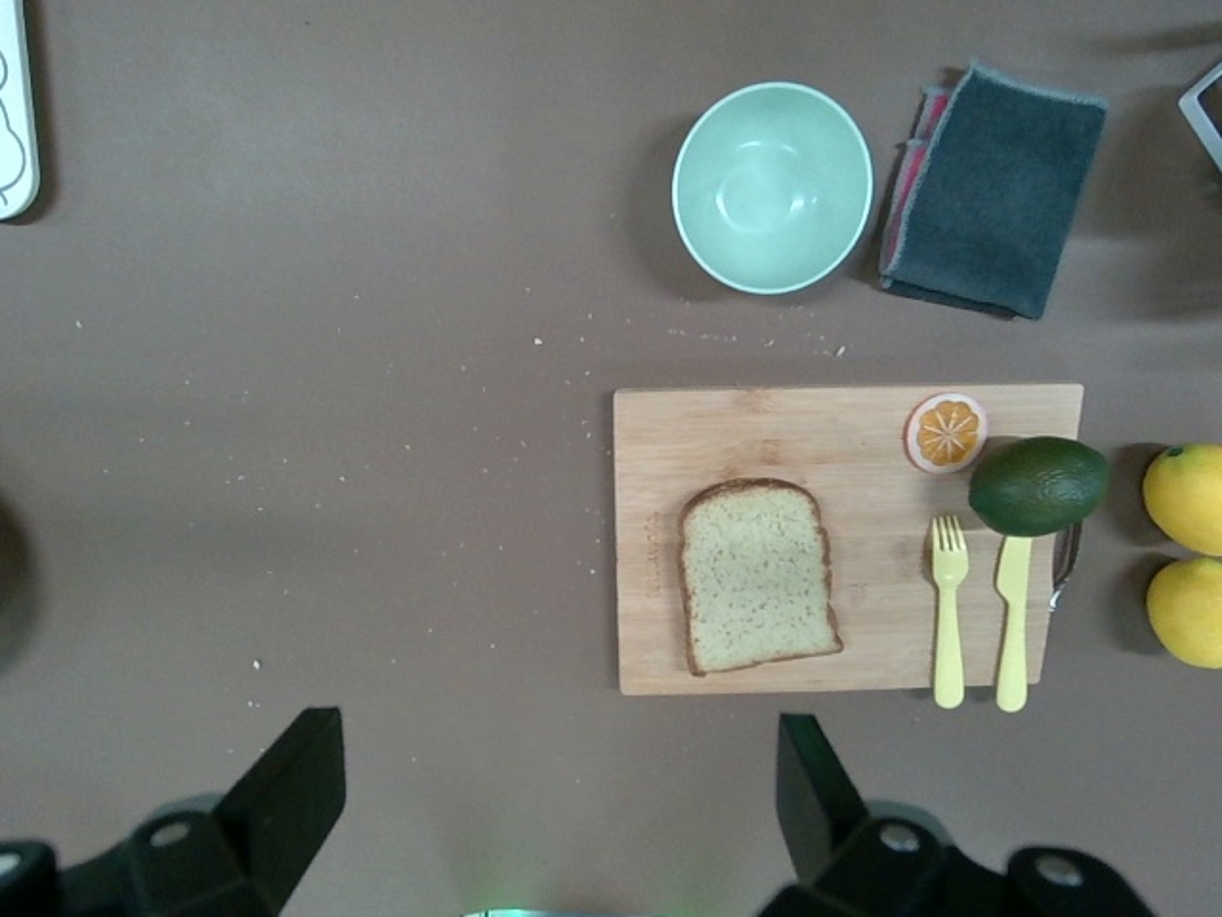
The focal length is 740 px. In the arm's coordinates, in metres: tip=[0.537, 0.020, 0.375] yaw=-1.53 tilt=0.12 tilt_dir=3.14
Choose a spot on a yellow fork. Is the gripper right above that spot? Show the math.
Yellow fork: at (948, 543)
Going straight down, the gripper lands at: (597, 420)
Error right in the image ≈ 0.254 m
Error up in the image ≈ -0.090 m
Image right, in the arm's axes = (cos(yaw), sin(yaw)) = (cos(-1.53), sin(-1.53)) = (0.041, -0.999)
Image up, in the arm's axes = (-sin(yaw), cos(yaw)) = (0.999, 0.041)
Move = error right · image right + error up · image up = 0.254 · (0.041, -0.999) + (-0.090) · (0.999, 0.041) = (-0.079, -0.257) m
New position = tip + move = (0.537, 0.020) + (-0.079, -0.257) = (0.458, -0.237) m
Distance to move = √((-0.079)² + (-0.257)²) = 0.269 m
Lined up (within 0.02 m)? 0.269 ≥ 0.02, so no
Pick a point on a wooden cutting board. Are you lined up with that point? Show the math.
Wooden cutting board: at (833, 440)
Going straight down, the gripper lands at: (597, 420)
Error right in the image ≈ 0.168 m
Error up in the image ≈ -0.014 m
Image right, in the arm's axes = (cos(yaw), sin(yaw)) = (cos(-1.53), sin(-1.53)) = (0.041, -0.999)
Image up, in the arm's axes = (-sin(yaw), cos(yaw)) = (0.999, 0.041)
Move = error right · image right + error up · image up = 0.168 · (0.041, -0.999) + (-0.014) · (0.999, 0.041) = (-0.007, -0.168) m
New position = tip + move = (0.537, 0.020) + (-0.007, -0.168) = (0.530, -0.148) m
Distance to move = √((-0.007)² + (-0.168)²) = 0.168 m
Lined up (within 0.02 m)? 0.168 ≥ 0.02, so no
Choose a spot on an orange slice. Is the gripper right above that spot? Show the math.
Orange slice: at (948, 425)
Going straight down, the gripper lands at: (597, 420)
Error right in the image ≈ 0.246 m
Error up in the image ≈ -0.003 m
Image right, in the arm's axes = (cos(yaw), sin(yaw)) = (cos(-1.53), sin(-1.53)) = (0.041, -0.999)
Image up, in the arm's axes = (-sin(yaw), cos(yaw)) = (0.999, 0.041)
Move = error right · image right + error up · image up = 0.246 · (0.041, -0.999) + (-0.003) · (0.999, 0.041) = (0.007, -0.246) m
New position = tip + move = (0.537, 0.020) + (0.007, -0.246) = (0.544, -0.226) m
Distance to move = √(0.007² + (-0.246)²) = 0.246 m
Lined up (within 0.02 m)? 0.246 ≥ 0.02, so no
